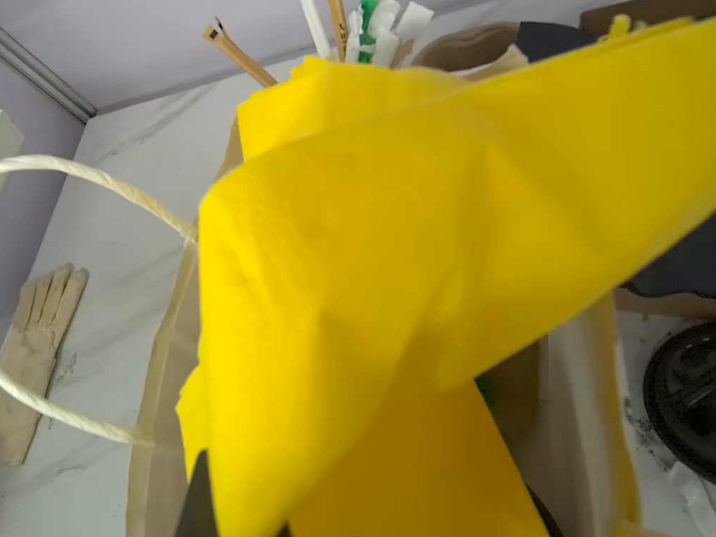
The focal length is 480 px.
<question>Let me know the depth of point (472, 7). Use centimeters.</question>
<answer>53.2</answer>
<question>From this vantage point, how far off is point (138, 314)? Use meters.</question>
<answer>0.553</answer>
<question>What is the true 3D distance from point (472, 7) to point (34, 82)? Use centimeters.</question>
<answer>69.1</answer>
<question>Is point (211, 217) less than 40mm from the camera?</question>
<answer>no</answer>
